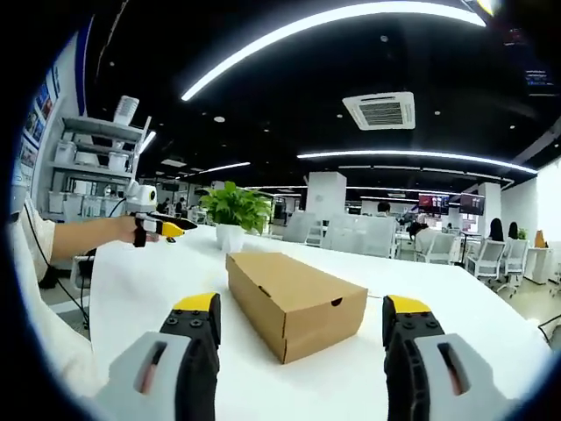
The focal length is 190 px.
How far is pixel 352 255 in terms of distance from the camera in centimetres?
101.3

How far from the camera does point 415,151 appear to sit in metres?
3.225

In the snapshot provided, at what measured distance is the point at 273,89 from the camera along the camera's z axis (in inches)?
87.92

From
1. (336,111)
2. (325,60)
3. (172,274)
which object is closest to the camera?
(172,274)

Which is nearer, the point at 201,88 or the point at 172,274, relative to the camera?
the point at 172,274

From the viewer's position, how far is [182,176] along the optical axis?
194.97 inches

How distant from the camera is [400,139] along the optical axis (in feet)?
9.948

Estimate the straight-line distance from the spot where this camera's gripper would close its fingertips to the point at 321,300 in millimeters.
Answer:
115

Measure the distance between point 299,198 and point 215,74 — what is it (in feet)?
13.205

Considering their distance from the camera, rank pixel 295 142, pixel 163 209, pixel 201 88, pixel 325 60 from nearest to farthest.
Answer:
1. pixel 325 60
2. pixel 201 88
3. pixel 295 142
4. pixel 163 209

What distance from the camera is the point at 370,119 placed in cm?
235.7

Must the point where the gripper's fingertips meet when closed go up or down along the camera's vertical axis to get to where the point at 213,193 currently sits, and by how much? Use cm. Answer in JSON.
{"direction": "up", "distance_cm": 15.6}

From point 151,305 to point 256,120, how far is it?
3526mm

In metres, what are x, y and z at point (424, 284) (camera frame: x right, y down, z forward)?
(0.455, 0.249, 0.499)

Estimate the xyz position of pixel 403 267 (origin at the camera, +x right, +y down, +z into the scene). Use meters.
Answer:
(0.522, 0.256, 0.757)

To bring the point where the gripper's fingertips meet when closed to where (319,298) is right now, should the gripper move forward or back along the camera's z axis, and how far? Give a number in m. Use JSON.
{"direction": "forward", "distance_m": 0.102}

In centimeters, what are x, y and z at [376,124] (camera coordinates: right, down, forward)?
(127.2, -139.9, 246.4)

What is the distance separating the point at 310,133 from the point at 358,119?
126.3 centimetres

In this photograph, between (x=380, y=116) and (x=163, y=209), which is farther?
(x=163, y=209)

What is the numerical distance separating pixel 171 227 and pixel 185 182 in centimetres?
572.1

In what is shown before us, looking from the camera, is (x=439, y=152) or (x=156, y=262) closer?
(x=156, y=262)

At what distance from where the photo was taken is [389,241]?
1.036 metres

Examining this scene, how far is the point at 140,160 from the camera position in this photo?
422.6 centimetres

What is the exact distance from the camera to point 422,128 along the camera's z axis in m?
2.440

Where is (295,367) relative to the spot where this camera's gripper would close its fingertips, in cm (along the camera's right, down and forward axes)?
(-1.1, 15.1, 5.8)

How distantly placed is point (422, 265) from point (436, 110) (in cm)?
259.9

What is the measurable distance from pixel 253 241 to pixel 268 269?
0.914 metres
